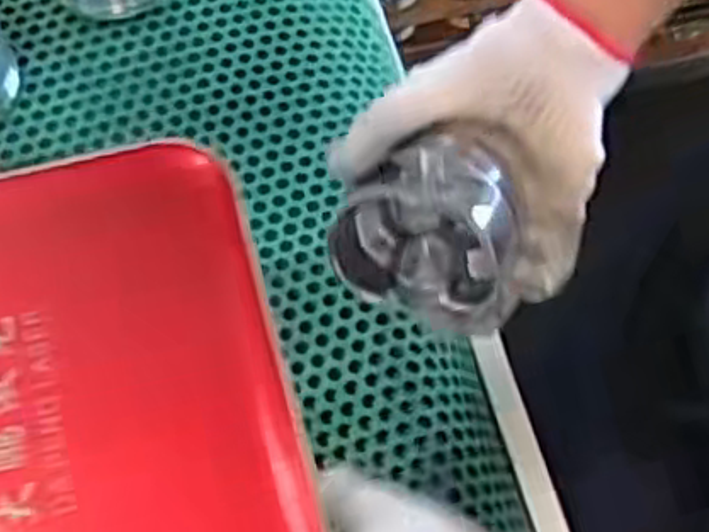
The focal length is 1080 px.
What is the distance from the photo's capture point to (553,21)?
494 mm

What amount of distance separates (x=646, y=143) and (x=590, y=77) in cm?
20.0

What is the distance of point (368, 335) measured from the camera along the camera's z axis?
0.602 meters

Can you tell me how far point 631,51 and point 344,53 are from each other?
0.843 ft

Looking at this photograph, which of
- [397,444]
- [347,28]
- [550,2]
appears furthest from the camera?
[347,28]

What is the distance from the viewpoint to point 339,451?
57.8cm

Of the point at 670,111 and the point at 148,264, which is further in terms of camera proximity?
the point at 670,111

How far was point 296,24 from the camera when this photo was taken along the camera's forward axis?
2.322 feet

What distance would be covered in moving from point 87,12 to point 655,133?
367mm

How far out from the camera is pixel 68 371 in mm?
203

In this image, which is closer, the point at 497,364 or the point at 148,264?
the point at 148,264

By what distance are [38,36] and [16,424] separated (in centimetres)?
54.2

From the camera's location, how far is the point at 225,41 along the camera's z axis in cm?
69.3

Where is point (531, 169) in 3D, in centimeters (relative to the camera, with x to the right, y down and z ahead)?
(8.5, -4.7, 51.6)

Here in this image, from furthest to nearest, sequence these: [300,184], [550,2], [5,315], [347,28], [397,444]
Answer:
1. [347,28]
2. [300,184]
3. [397,444]
4. [550,2]
5. [5,315]

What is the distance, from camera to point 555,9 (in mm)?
494

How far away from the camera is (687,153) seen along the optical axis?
67.5 centimetres

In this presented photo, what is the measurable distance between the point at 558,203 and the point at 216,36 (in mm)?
281

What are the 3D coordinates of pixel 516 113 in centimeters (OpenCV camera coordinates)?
(7.7, -7.2, 50.6)

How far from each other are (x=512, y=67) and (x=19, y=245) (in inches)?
13.14

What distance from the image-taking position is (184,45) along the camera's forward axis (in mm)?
692

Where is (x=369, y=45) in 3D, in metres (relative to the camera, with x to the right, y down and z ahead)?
(0.011, -0.147, 0.717)

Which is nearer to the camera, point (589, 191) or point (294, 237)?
point (589, 191)
